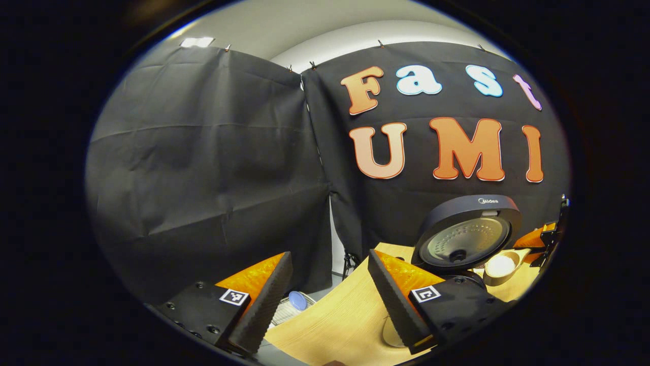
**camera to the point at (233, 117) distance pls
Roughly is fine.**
It's about 22 inches away.

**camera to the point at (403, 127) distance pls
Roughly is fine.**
It's about 27 inches away.

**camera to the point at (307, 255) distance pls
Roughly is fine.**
It's about 38 inches away.

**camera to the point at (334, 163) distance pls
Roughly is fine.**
It's about 41 inches away.

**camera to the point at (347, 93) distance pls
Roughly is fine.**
It's about 34 inches away.

